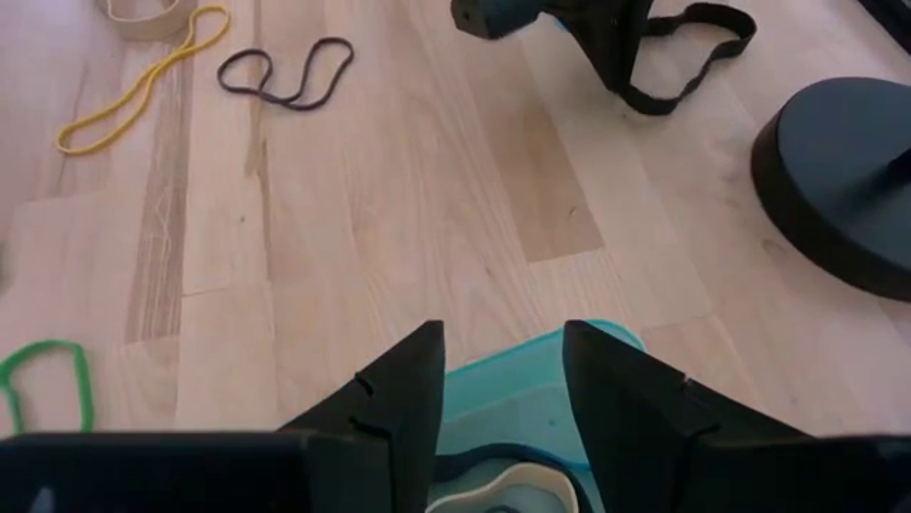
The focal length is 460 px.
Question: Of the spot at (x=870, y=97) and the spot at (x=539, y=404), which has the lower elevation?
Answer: spot at (x=539, y=404)

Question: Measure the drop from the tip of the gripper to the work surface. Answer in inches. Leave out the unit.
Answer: 5

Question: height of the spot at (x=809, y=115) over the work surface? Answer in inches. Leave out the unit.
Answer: 1

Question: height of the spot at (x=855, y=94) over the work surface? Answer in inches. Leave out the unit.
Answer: 1

